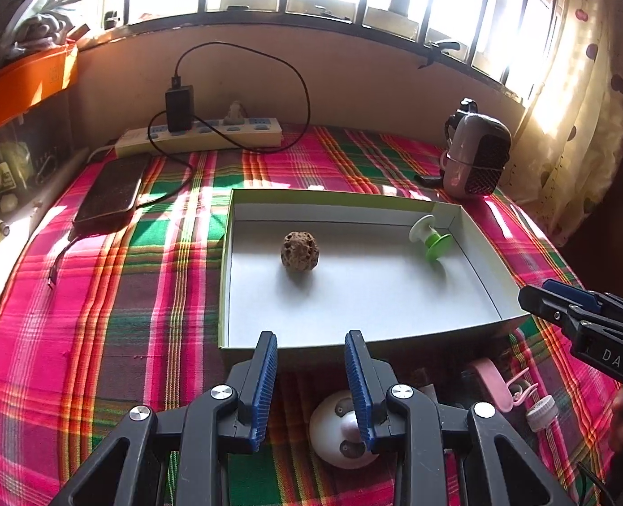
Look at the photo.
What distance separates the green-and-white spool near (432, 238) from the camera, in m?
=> 0.239 m.
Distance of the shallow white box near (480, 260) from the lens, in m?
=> Roughly 0.242 m.
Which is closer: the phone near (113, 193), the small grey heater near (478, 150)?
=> The phone is the nearer one.
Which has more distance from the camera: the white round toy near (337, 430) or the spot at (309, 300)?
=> Probably the spot at (309, 300).
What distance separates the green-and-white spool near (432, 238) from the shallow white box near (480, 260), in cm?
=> About 6.3 cm.
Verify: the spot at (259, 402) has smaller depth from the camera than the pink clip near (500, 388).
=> Yes.
